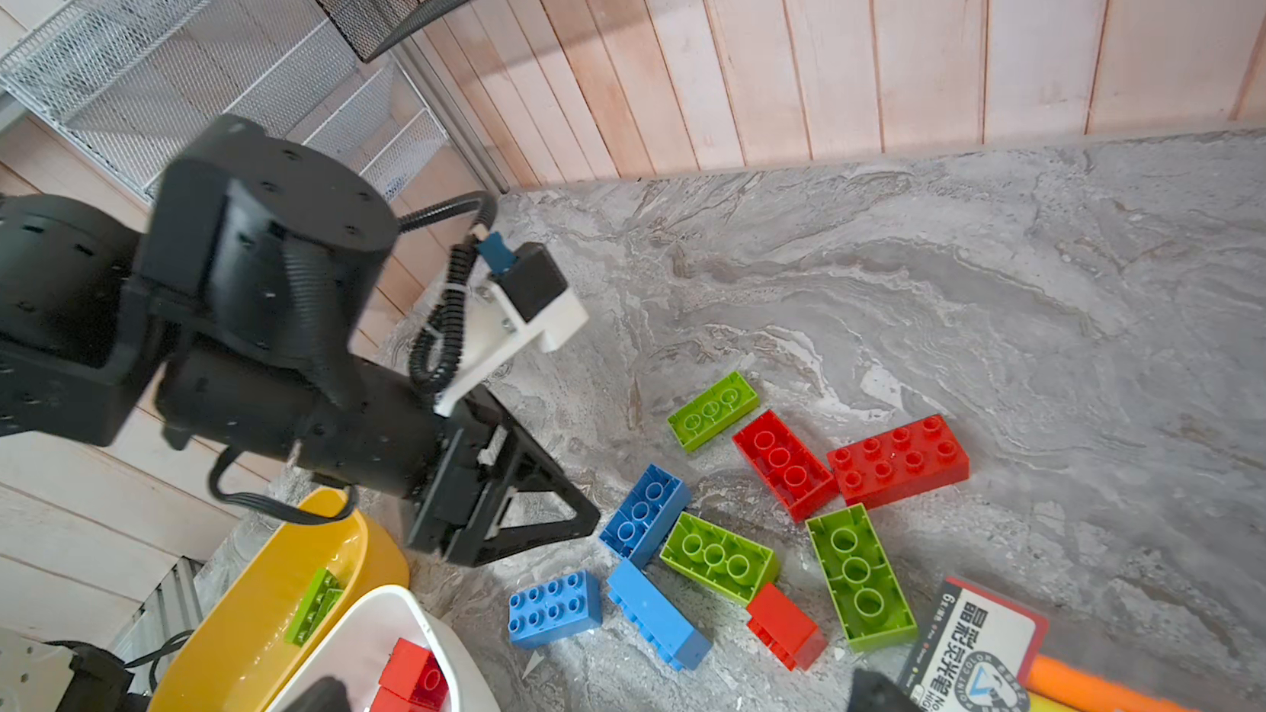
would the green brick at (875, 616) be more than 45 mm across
No.
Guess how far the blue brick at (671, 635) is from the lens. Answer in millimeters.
287 mm.
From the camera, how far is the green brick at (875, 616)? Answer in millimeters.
250 mm.
